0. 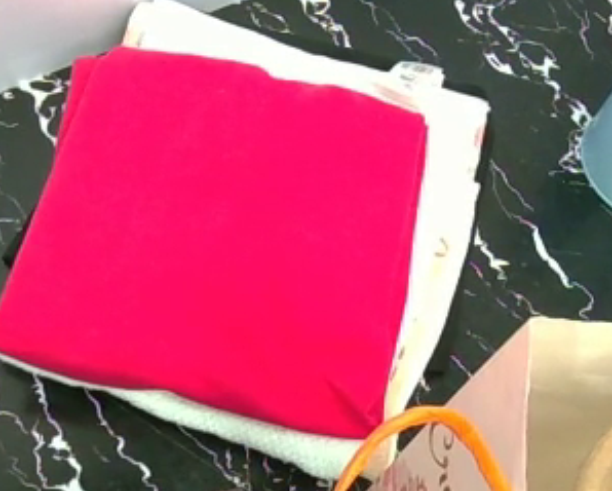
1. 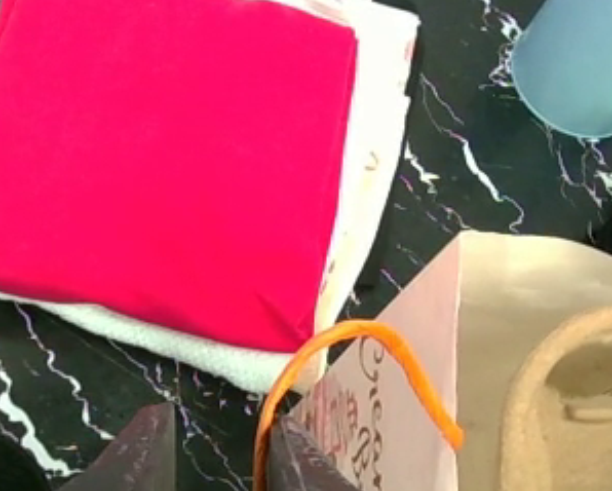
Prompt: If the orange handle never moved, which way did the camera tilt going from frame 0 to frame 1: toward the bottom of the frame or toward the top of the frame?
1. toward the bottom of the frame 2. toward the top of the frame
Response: 1. toward the bottom of the frame

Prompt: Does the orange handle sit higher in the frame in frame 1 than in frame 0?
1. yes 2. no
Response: 1. yes

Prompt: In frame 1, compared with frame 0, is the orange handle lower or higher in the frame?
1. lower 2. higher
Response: 2. higher

